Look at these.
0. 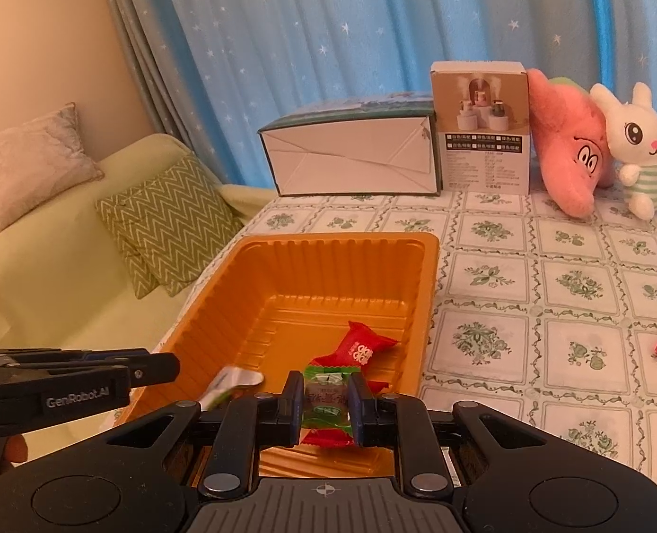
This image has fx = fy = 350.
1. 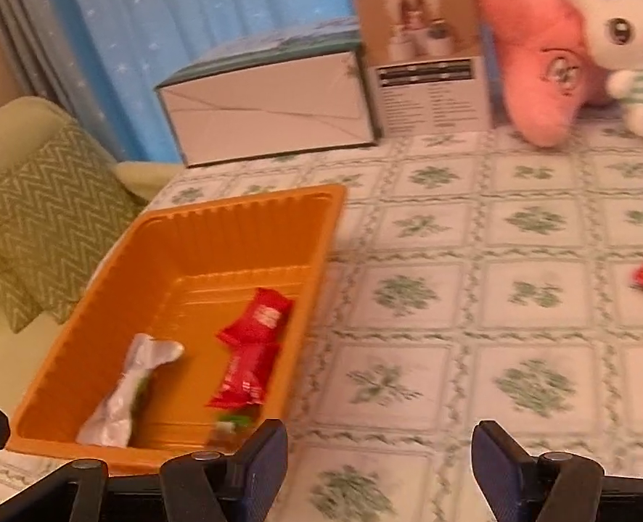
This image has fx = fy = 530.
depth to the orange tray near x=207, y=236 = 19.9 in
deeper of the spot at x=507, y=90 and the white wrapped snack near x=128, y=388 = The spot at x=507, y=90
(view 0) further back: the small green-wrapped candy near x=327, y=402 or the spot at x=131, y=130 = The spot at x=131, y=130
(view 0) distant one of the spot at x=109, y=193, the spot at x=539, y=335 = The spot at x=109, y=193
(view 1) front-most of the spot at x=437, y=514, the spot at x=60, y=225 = The spot at x=437, y=514
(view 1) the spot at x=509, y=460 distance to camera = 3.7 in
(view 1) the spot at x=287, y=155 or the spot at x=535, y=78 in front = The spot at x=535, y=78
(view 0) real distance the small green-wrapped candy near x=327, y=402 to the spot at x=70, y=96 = 63.1 in
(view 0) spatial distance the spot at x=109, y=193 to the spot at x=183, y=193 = 11.0 in
